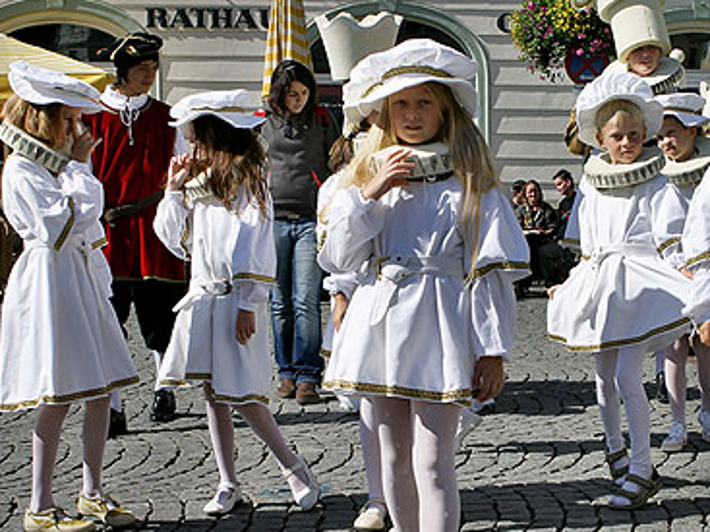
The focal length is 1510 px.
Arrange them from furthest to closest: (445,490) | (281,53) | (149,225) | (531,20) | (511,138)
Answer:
(511,138)
(531,20)
(281,53)
(149,225)
(445,490)

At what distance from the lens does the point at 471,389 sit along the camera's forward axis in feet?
14.3

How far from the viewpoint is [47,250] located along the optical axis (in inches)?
227

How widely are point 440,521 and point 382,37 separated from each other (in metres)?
5.20

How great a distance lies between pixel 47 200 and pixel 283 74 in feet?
9.79

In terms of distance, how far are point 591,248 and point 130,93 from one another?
261 centimetres

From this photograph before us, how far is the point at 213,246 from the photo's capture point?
20.4 feet

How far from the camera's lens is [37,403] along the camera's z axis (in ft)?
18.5

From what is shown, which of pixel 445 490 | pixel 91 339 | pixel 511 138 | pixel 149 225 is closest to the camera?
pixel 445 490

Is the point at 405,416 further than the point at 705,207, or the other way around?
the point at 705,207

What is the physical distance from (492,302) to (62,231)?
203 centimetres

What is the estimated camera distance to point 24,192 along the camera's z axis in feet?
18.8

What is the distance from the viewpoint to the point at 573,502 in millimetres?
6144

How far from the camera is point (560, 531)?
566 cm

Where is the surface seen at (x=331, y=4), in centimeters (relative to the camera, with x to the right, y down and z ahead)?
(-35, -397, 2294)

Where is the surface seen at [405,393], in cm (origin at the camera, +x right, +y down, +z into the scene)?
(15, 37, 435)

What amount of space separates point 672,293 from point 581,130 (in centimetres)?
82

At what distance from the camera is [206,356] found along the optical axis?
609 cm

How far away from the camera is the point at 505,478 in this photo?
664 cm

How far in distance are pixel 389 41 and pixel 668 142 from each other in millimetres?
2187

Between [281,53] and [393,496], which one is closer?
[393,496]

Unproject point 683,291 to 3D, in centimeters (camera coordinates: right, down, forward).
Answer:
(134, 10, 608)

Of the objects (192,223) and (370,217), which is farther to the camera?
(192,223)
